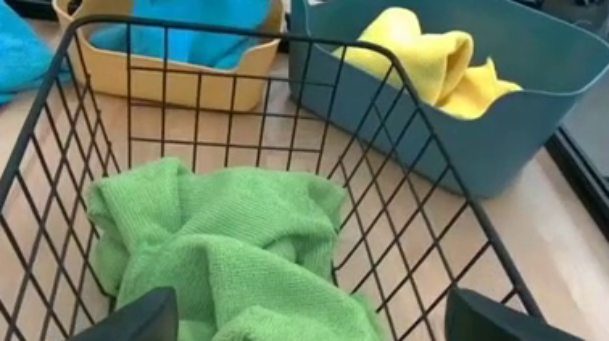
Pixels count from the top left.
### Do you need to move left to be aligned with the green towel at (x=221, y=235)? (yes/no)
yes

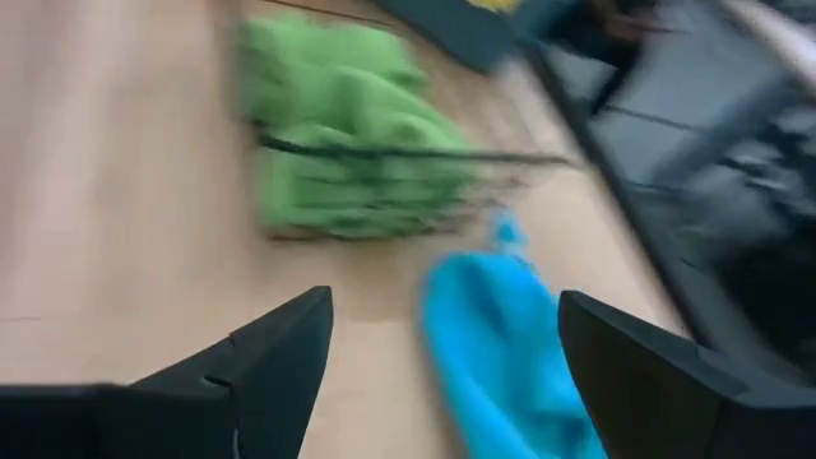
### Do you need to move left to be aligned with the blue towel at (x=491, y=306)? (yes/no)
no

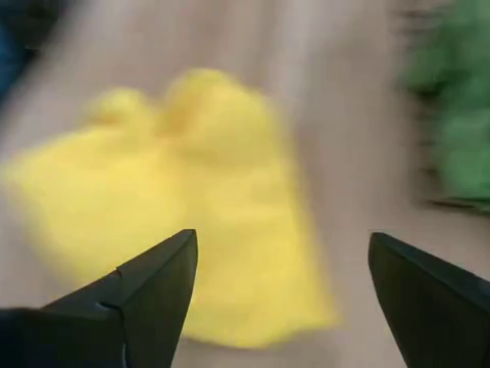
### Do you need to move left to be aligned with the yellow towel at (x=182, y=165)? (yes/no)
yes

